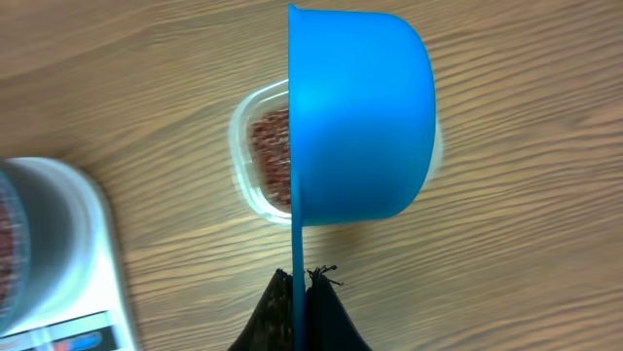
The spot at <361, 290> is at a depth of 0.304 m.
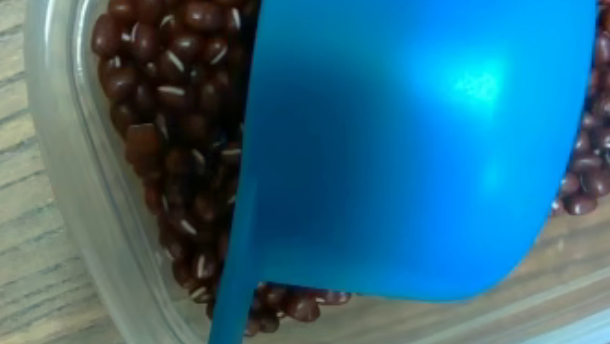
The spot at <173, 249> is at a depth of 0.135 m.
